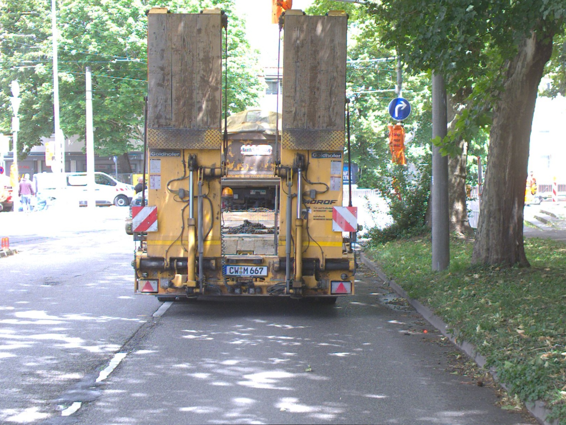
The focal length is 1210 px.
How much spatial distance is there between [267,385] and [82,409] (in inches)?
66.5

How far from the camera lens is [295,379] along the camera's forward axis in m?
9.66

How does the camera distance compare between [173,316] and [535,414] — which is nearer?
[535,414]

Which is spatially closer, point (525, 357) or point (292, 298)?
point (525, 357)

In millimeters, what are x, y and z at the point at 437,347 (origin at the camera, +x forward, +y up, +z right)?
(11725, -1297, 1497)

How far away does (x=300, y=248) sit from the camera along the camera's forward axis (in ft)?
43.6

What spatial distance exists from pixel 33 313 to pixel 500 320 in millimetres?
5579

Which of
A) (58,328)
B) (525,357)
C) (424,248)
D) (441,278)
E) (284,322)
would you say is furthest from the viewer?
(424,248)

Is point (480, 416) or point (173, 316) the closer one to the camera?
point (480, 416)

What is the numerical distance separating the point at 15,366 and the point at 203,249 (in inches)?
138

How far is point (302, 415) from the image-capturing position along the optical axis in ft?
26.7

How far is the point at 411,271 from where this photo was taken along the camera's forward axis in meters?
18.8

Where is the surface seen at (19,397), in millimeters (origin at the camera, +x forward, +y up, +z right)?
(8784, -1327, -1907)

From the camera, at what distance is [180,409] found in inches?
327

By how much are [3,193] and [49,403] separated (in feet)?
122

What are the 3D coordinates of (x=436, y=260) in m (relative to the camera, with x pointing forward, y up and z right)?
(20.92, -0.81, 2.65)

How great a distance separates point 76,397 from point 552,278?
8252mm

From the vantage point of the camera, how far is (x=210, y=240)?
13.3 meters

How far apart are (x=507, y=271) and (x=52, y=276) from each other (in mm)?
7887

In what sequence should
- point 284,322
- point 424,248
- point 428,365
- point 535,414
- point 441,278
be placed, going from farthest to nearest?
point 424,248, point 441,278, point 284,322, point 428,365, point 535,414

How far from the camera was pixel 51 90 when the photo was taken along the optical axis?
211 ft

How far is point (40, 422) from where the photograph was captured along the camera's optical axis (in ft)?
25.8

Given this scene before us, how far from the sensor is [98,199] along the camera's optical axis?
61379 mm
